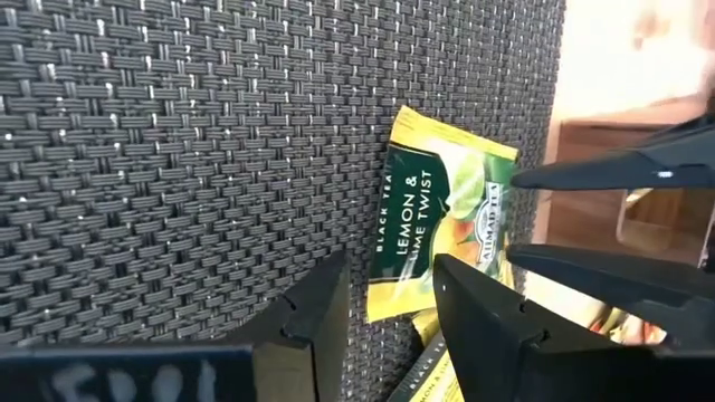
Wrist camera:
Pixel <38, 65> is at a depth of 0.061m.
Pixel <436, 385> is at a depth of 0.144m.
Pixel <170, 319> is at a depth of 0.084m.
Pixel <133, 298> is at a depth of 0.078m.
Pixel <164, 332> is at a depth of 0.084m.
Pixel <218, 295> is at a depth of 0.091m.
